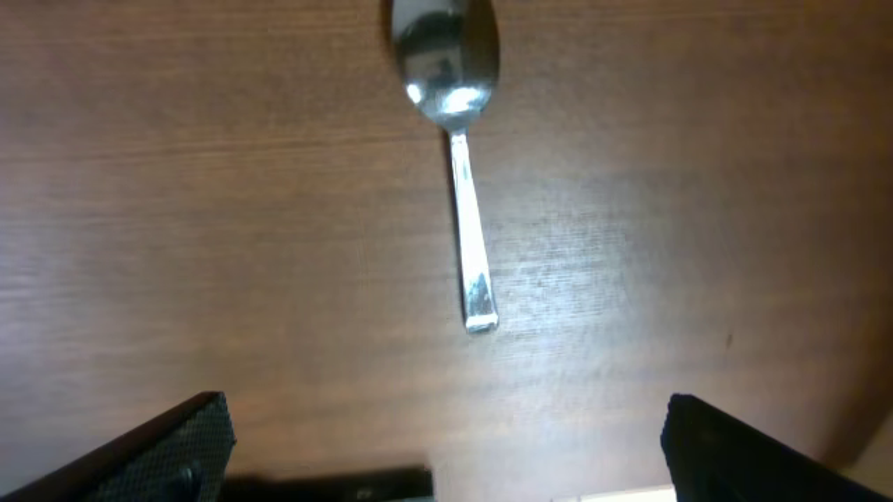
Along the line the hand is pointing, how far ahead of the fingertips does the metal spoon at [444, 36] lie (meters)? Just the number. 0.122
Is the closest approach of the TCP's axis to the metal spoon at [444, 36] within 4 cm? no
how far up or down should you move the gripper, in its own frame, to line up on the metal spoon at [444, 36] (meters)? 0.073 up
